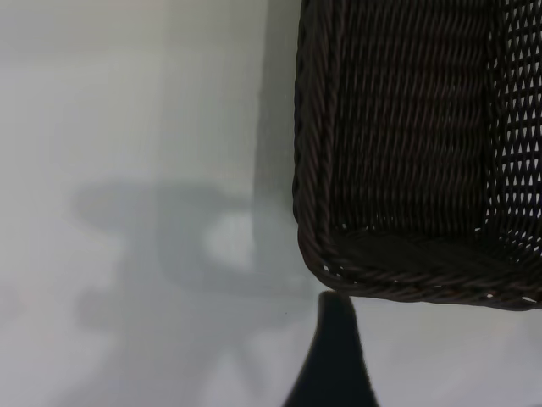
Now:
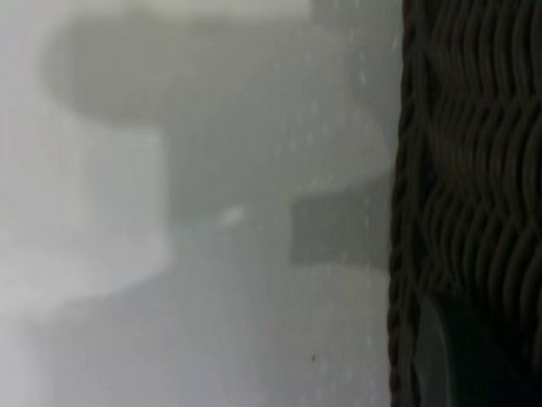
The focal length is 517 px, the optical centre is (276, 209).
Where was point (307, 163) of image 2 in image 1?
[283, 14]
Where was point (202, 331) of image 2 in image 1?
[219, 74]
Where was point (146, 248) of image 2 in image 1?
[205, 27]
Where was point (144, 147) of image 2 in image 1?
out of view
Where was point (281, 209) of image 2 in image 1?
[267, 30]
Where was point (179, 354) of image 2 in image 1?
[206, 81]
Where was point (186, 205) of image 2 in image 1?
[227, 15]
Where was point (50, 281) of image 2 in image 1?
[161, 28]
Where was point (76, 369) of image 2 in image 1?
[160, 71]
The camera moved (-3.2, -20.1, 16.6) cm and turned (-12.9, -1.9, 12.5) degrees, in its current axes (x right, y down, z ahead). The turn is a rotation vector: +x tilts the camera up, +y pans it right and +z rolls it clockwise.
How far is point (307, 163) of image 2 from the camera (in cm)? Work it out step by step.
In image 1: (283, 14)
Lens distortion: small
Without the rotation = (283, 14) rotated by (12.9, 1.9, -12.5) degrees = (241, -131)
Shift in y = -131 - 163 = -294 px
Pixels from centre = -131 - 209 = -340 px
Depth = (focal length * move down - pixels from centre * move ahead) / shift = (517 * (-20.1) - (-340) * 16.6) / (-294) = (-10391.7 - (-5644)) / (-294) = -4747.7 / (-294) = 16.1 cm
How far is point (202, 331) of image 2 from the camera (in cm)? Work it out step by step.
In image 1: (219, 74)
Lens distortion: small
Without the rotation = (219, 74) rotated by (12.9, 1.9, -12.5) degrees = (189, -43)
Shift in y = -43 - 331 = -374 px
Pixels from centre = -43 - 209 = -252 px
Depth = (focal length * move down - pixels from centre * move ahead) / shift = (517 * (-20.1) - (-252) * 16.6) / (-374) = (-10391.7 - (-4183.2)) / (-374) = -6208.5 / (-374) = 16.6 cm
